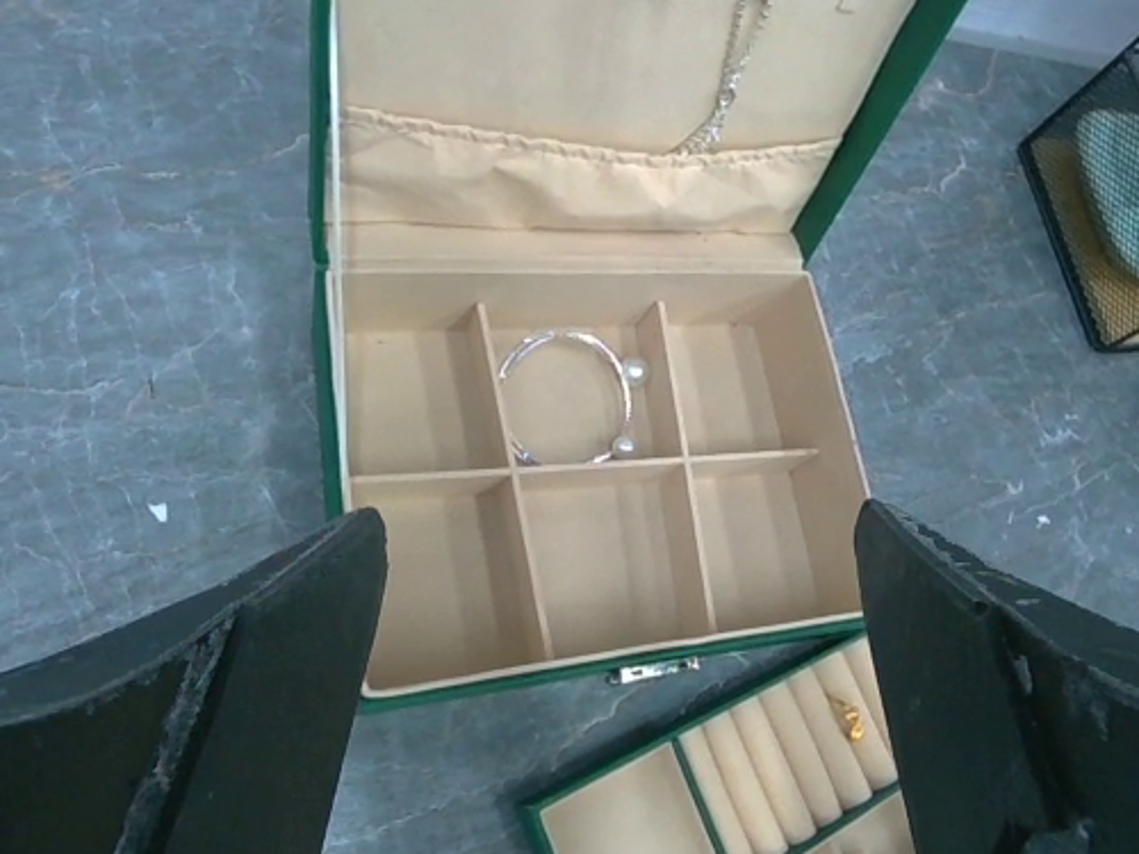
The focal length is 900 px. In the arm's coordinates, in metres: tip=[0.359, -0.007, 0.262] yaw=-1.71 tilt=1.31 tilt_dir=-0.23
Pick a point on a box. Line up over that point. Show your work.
Box: pixel (607, 94)
Going straight down, the gripper lands at: (458, 679)
Gap right in the image ≈ 0.031 m
Gap up in the image ≈ 0.210 m
Image right, in the arm's axes = (cos(yaw), sin(yaw)) = (cos(-1.71), sin(-1.71)) = (-0.139, -0.990)
Image up, in the arm's axes = (-sin(yaw), cos(yaw)) = (0.990, -0.139)
Move = gap right × image right + gap up × image up = 0.031 × (-0.139, -0.990) + 0.210 × (0.990, -0.139) = (0.204, -0.060) m
New position = tip + move = (0.359, -0.007) + (0.204, -0.060) = (0.563, -0.067) m
Length of the move = √(0.204² + (-0.060)²) = 0.213 m
Lined up to begin with (within 0.02 m)? 0.213 ≥ 0.02, so no
